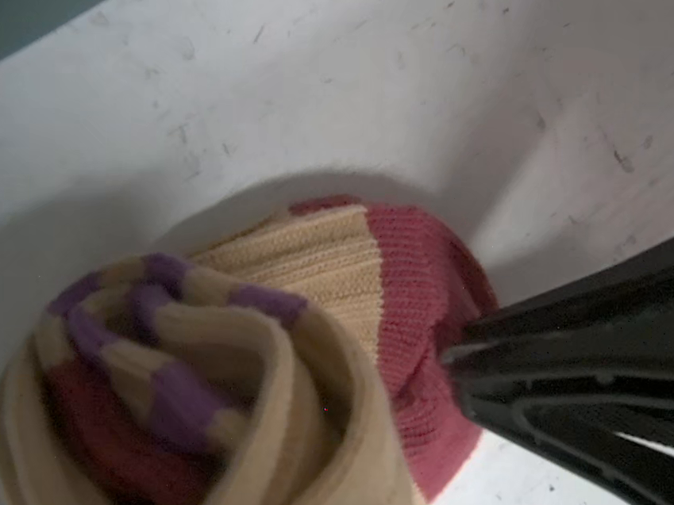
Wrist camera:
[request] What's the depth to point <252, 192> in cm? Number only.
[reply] 11.7
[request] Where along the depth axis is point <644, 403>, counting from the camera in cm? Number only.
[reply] 8.8
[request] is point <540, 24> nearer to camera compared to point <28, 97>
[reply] no
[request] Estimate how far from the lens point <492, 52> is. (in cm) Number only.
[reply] 13.5
